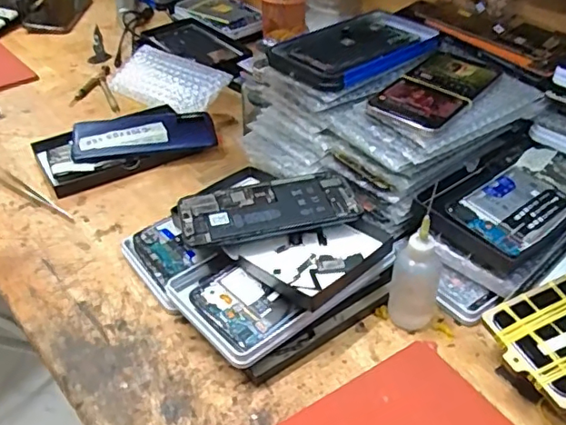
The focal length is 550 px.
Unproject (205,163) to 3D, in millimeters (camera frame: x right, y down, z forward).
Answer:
(-90, -56, 636)

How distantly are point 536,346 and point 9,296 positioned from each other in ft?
1.40

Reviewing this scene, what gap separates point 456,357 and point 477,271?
7.5cm

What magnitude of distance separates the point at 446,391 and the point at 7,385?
3.555 feet

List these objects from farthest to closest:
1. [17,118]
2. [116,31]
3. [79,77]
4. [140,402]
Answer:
1. [116,31]
2. [79,77]
3. [17,118]
4. [140,402]

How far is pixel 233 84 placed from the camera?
2.428ft

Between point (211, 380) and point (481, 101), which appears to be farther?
point (481, 101)

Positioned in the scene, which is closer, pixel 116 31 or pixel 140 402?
pixel 140 402

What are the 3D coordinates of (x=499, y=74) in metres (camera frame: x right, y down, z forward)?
(0.204, -0.130, 0.527)

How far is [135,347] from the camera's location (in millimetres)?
437

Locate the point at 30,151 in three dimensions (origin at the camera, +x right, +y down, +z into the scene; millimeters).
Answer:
(-298, -72, 639)

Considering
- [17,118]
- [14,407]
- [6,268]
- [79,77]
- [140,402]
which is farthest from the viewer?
[14,407]

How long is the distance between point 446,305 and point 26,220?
0.41 m

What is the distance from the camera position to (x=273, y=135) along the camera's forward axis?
0.55 m

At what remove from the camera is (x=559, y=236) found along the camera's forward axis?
472mm

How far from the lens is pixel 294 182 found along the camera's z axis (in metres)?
0.51

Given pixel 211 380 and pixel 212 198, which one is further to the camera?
pixel 212 198

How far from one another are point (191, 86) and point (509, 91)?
15.50 inches

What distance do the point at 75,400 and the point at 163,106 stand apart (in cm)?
40.7

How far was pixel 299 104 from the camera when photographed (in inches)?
20.92

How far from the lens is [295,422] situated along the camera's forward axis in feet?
1.27

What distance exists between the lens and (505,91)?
0.53 m

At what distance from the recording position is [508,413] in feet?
1.31
